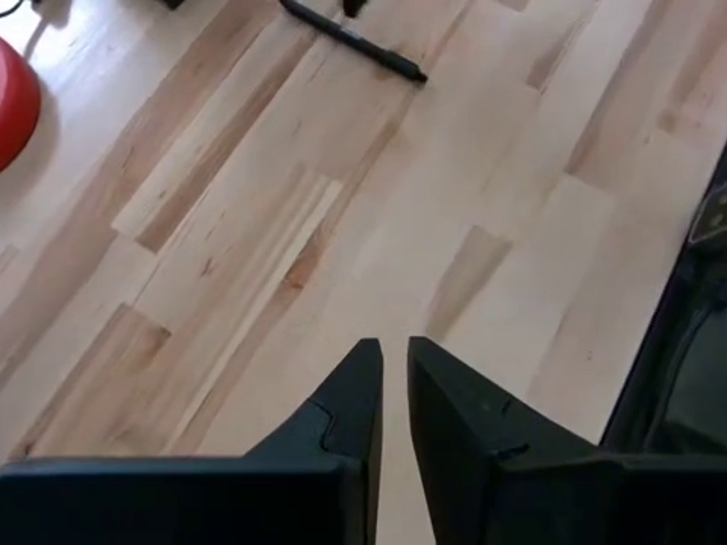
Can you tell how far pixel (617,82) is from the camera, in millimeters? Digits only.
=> 384
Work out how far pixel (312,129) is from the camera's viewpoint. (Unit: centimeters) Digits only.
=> 37.6
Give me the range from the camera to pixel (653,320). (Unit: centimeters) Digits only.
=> 32.6
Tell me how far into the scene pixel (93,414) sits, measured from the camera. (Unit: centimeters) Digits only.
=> 31.3
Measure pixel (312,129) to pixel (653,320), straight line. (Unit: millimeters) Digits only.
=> 276
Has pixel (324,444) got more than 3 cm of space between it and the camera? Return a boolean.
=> True
